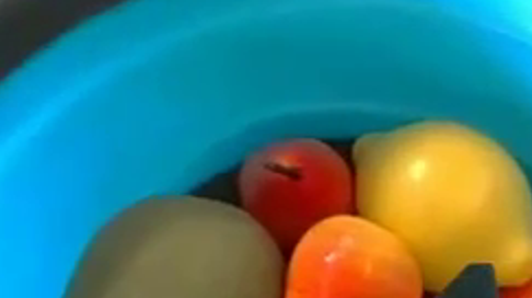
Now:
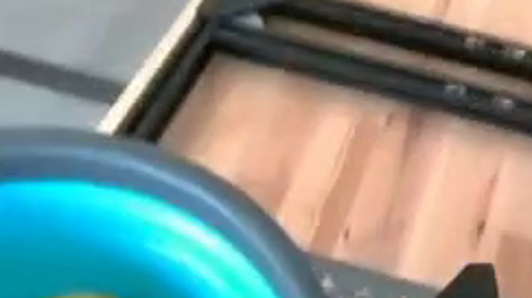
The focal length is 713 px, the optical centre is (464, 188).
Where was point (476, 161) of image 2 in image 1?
out of view
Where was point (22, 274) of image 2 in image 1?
[385, 83]
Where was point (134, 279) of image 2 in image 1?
[522, 121]
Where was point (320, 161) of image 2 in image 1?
out of view
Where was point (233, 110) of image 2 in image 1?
out of view
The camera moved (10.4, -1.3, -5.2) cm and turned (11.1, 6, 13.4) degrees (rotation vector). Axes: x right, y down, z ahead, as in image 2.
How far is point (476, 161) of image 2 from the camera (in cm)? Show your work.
Match in image 1: out of view, so can't triangulate
Depth ≈ 50.8 cm
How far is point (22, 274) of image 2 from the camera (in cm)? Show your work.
Match in image 1: (385, 83)
Lens distortion: small
Corrected for the turn = (385, 83) rotated by (-11.1, -6, -13.4) degrees = (303, 250)
Shift in x = 303 - 22 = 281 px
Pixels from centre = 303 - 464 = -161 px
Depth = (focal length × move right - pixels from centre × move ahead) / shift = (713 × 10.4 - (-161) × (-5.2)) / 281 = (7415.2 - 837.2) / 281 = 6578 / 281 = 23.4 cm
